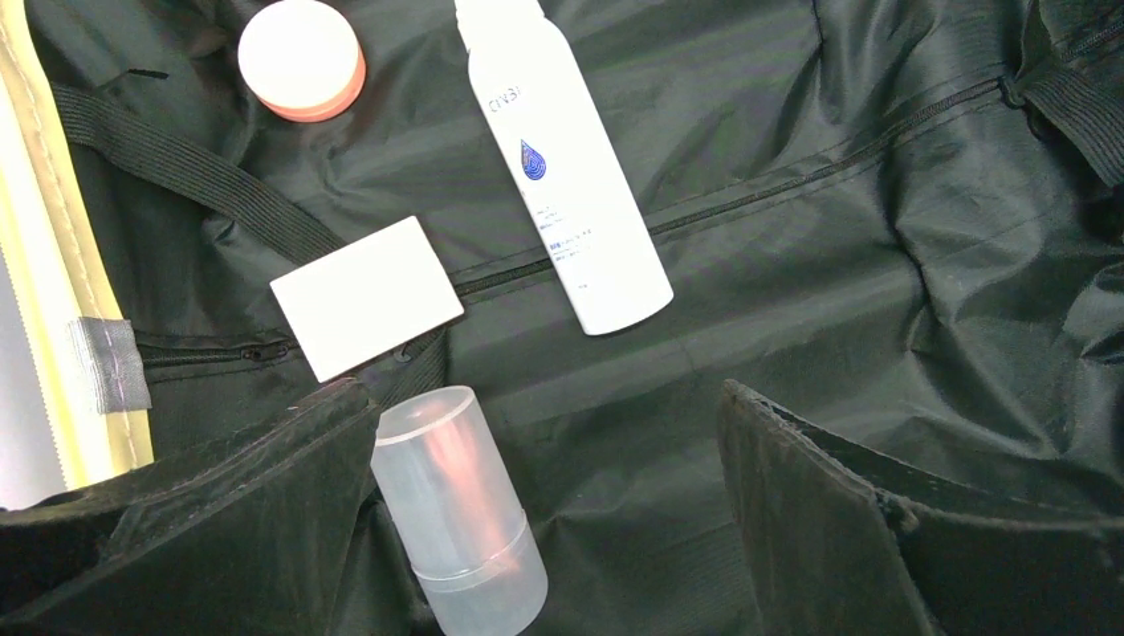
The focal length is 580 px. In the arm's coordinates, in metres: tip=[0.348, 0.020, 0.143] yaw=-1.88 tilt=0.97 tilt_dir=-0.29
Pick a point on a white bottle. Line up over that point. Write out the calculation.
White bottle: at (563, 172)
Going straight down, the gripper lands at: (557, 382)
Error right in the picture ≈ 0.004 m
Error up in the picture ≈ 0.085 m
Picture right, in the arm's axes = (cos(yaw), sin(yaw)) = (cos(-1.88), sin(-1.88)) = (-0.304, -0.953)
Picture up, in the arm's axes = (-sin(yaw), cos(yaw)) = (0.953, -0.304)
Move = error right × picture right + error up × picture up = 0.004 × (-0.304, -0.953) + 0.085 × (0.953, -0.304) = (0.080, -0.030) m
Target = tip + move = (0.348, 0.020) + (0.080, -0.030) = (0.428, -0.010) m
Distance to move = √(0.080² + (-0.030)²) = 0.085 m
Lined up before the move (within 0.02 m)? 0.085 ≥ 0.02, so no
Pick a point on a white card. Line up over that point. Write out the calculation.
White card: at (367, 294)
Going straight down, the gripper lands at: (557, 382)
Error right in the picture ≈ -0.088 m
Error up in the picture ≈ 0.040 m
Picture right, in the arm's axes = (cos(yaw), sin(yaw)) = (cos(-1.88), sin(-1.88)) = (-0.304, -0.953)
Picture up, in the arm's axes = (-sin(yaw), cos(yaw)) = (0.953, -0.304)
Move = error right × picture right + error up × picture up = -0.088 × (-0.304, -0.953) + 0.040 × (0.953, -0.304) = (0.065, 0.072) m
Target = tip + move = (0.348, 0.020) + (0.065, 0.072) = (0.413, 0.092) m
Distance to move = √(0.065² + 0.072²) = 0.097 m
Lined up before the move (within 0.02 m)? 0.097 ≥ 0.02, so no
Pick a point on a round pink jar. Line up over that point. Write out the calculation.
Round pink jar: at (301, 56)
Going straight down, the gripper lands at: (557, 382)
Error right in the picture ≈ -0.121 m
Error up in the picture ≈ 0.151 m
Picture right, in the arm's axes = (cos(yaw), sin(yaw)) = (cos(-1.88), sin(-1.88)) = (-0.304, -0.953)
Picture up, in the arm's axes = (-sin(yaw), cos(yaw)) = (0.953, -0.304)
Move = error right × picture right + error up × picture up = -0.121 × (-0.304, -0.953) + 0.151 × (0.953, -0.304) = (0.181, 0.069) m
Target = tip + move = (0.348, 0.020) + (0.181, 0.069) = (0.529, 0.089) m
Distance to move = √(0.181² + 0.069²) = 0.194 m
Lined up before the move (within 0.02 m)? 0.194 ≥ 0.02, so no
